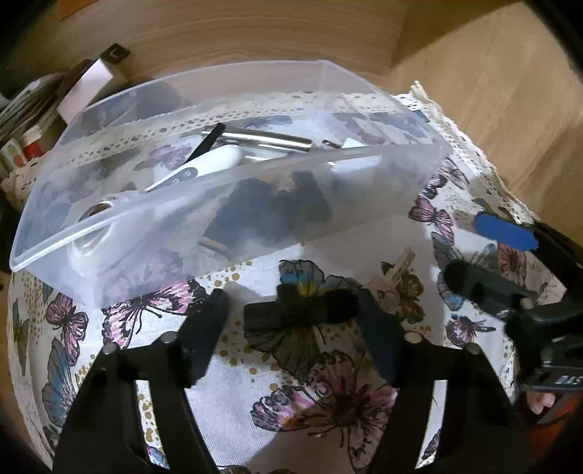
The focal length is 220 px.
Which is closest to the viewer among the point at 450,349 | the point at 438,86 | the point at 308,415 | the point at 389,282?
the point at 450,349

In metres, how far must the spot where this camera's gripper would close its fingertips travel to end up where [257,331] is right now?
0.03

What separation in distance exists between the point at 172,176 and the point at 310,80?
0.584 feet

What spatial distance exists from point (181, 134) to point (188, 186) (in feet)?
0.59

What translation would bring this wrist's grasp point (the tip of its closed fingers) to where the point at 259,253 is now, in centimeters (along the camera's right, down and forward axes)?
(-1.9, -2.4, 0.1)

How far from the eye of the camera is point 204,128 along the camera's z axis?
203mm

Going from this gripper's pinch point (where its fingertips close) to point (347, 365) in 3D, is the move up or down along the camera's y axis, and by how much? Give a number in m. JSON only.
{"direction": "down", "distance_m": 0.038}

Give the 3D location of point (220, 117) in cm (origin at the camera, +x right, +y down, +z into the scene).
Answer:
(-7.9, -13.1, 21.5)

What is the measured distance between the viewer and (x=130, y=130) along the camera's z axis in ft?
0.53

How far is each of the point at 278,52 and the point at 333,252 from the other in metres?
0.29

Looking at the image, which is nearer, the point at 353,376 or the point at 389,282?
the point at 353,376

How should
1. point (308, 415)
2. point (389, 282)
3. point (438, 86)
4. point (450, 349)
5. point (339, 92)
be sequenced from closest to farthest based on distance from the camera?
1. point (450, 349)
2. point (308, 415)
3. point (389, 282)
4. point (339, 92)
5. point (438, 86)

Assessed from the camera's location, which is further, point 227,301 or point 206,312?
point 227,301

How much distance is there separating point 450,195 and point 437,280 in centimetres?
11.7

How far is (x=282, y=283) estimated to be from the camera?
0.423 feet

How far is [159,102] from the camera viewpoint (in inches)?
6.14

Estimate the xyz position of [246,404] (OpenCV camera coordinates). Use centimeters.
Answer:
(-2.3, 8.7, 9.0)

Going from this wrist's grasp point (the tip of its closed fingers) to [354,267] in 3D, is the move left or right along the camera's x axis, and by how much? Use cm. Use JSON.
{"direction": "right", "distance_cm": 4.1}

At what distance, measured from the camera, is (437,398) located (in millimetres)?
93

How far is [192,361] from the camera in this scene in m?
0.07

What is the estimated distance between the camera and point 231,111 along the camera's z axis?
8.60 inches

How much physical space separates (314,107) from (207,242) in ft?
0.71

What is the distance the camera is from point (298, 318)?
110mm

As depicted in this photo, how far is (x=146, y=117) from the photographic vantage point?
16.3cm

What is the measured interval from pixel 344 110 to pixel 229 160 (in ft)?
0.41

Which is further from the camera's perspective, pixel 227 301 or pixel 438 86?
pixel 438 86

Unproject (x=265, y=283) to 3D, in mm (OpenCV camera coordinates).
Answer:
(-15, 28, 127)
